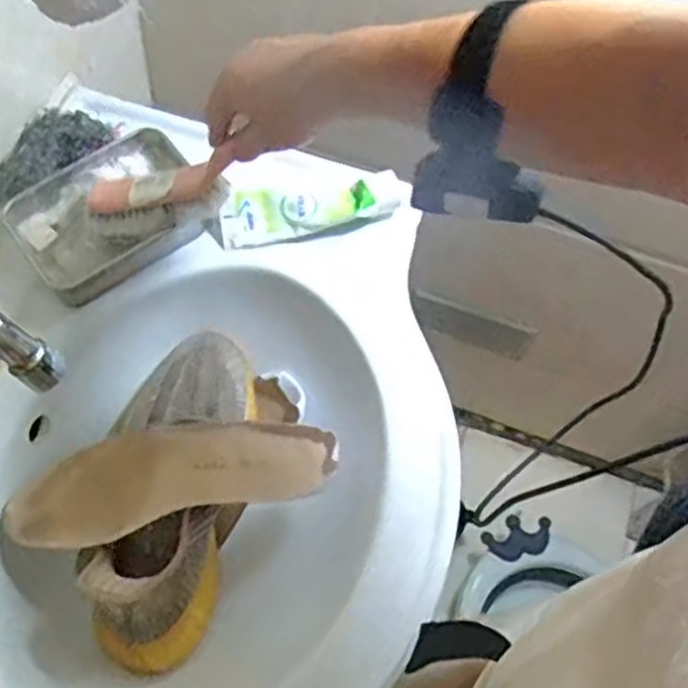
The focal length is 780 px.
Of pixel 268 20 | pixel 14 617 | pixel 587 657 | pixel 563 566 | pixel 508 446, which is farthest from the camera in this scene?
pixel 508 446

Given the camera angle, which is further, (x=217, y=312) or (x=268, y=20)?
(x=268, y=20)

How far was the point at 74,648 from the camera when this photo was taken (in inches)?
21.95

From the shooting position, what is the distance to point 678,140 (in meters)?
0.34

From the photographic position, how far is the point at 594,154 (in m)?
0.37

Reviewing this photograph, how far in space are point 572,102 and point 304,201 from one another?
313mm

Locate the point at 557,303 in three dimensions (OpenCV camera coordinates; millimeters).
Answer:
(274, -52, 1033)

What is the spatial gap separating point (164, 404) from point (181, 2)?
0.40 meters

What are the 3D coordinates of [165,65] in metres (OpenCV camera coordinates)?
(-0.189, -0.294, 0.822)

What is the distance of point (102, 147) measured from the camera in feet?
2.06

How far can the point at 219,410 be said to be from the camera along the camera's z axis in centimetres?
61.2

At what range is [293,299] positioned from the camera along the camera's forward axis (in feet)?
2.08

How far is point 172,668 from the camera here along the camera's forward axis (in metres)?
0.55

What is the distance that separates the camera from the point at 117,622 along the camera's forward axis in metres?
0.52

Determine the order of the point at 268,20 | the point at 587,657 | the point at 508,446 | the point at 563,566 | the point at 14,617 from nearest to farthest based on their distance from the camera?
1. the point at 587,657
2. the point at 14,617
3. the point at 268,20
4. the point at 563,566
5. the point at 508,446

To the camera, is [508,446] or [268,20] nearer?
[268,20]

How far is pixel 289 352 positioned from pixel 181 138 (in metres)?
0.22

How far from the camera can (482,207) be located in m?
0.44

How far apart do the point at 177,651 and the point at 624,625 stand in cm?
36.5

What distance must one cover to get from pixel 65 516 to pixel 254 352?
7.97 inches

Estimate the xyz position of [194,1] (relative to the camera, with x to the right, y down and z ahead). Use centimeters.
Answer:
(-14.4, -33.1, 75.3)

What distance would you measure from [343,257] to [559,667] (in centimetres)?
39.7
